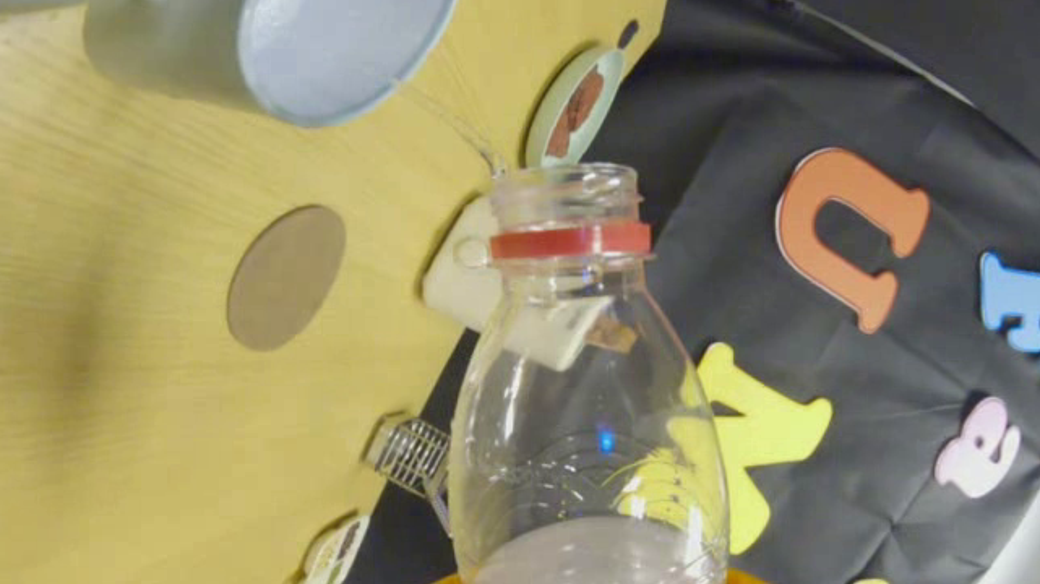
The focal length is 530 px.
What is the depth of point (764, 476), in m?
0.927
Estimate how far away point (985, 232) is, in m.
0.933
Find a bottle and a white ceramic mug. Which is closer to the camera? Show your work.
Bottle: at (586, 479), depth ~ 9.4 cm
White ceramic mug: at (226, 41), depth ~ 7.2 cm
Compare the depths: 7.2 < 9.4
Answer: white ceramic mug
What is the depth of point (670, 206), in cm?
83.6
